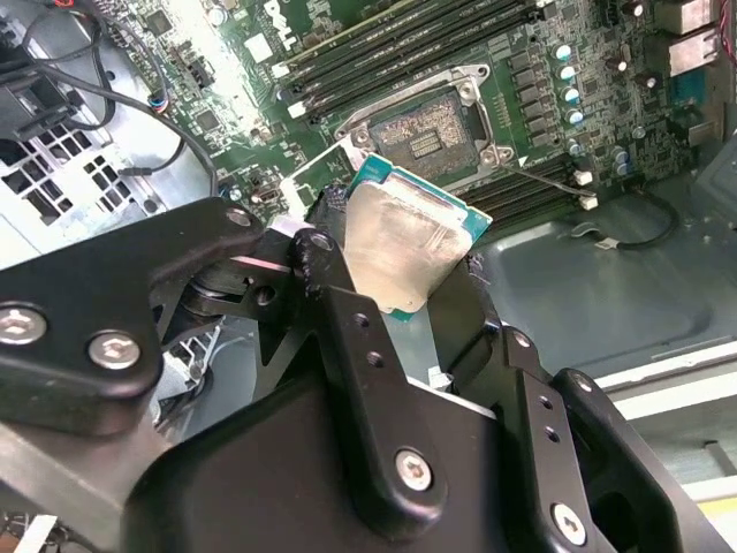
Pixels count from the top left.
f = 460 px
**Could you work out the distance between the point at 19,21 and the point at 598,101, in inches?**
It's about 13.3 inches.

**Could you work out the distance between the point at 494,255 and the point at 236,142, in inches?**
It's about 7.7 inches.

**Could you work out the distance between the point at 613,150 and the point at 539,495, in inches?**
It's about 11.4 inches.

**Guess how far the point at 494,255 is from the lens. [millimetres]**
Around 335 millimetres.

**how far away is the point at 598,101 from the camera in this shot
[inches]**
Somewhere near 11.1 inches.

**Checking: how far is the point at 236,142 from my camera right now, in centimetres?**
It's about 30.0 centimetres away.

